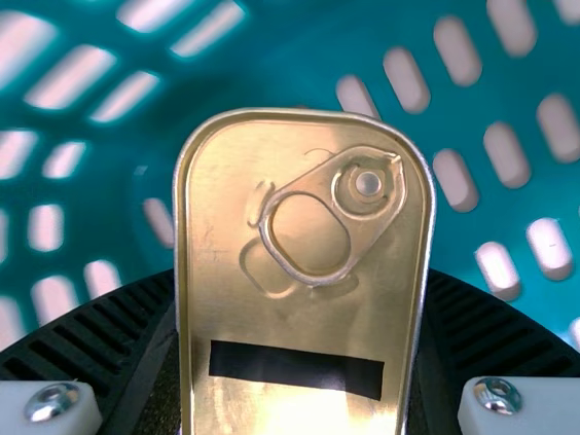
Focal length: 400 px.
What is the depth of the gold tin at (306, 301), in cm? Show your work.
Actual size ≈ 5.8 cm
Endpoints: (177, 301), (424, 301)
Size in the image = 424 - 177 = 247 px
Distance from the camera = focal length × actual size / size in the image = 400 × 5.8 / 247 = 9.4 cm
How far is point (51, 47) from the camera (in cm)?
9.4
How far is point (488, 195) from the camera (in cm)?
13.8
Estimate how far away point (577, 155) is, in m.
0.13
